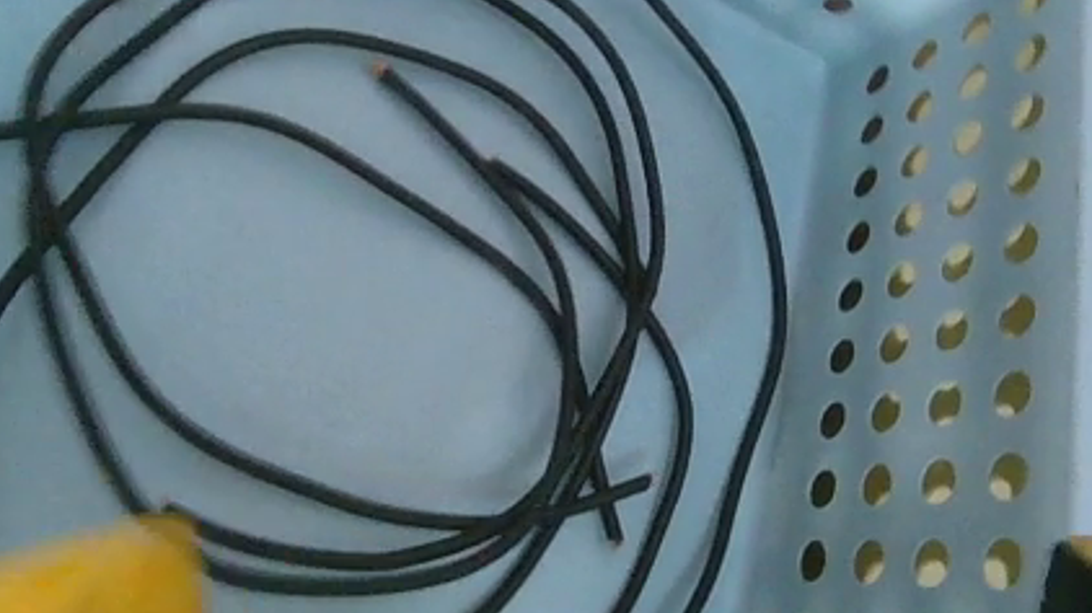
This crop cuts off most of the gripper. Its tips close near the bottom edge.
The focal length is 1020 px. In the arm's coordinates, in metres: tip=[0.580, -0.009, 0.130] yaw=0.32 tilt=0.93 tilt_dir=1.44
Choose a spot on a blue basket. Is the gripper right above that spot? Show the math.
Blue basket: pixel (927, 373)
Going straight down, the gripper lands at: (325, 596)
Offset right in the picture ≈ 0.104 m
Offset up in the picture ≈ 0.040 m
Picture right, in the arm's axes = (cos(yaw), sin(yaw)) = (cos(0.32), sin(0.32)) = (0.949, 0.315)
Picture up, in the arm's axes = (-sin(yaw), cos(yaw)) = (-0.315, 0.949)
Move = offset right × picture right + offset up × picture up = 0.104 × (0.949, 0.315) + 0.040 × (-0.315, 0.949) = (0.086, 0.071) m
Goal = tip + move = (0.580, -0.009) + (0.086, 0.071) = (0.666, 0.062) m
Length of the move = √(0.086² + 0.071²) = 0.112 m
Lined up (within 0.02 m)? 0.112 ≥ 0.02, so no
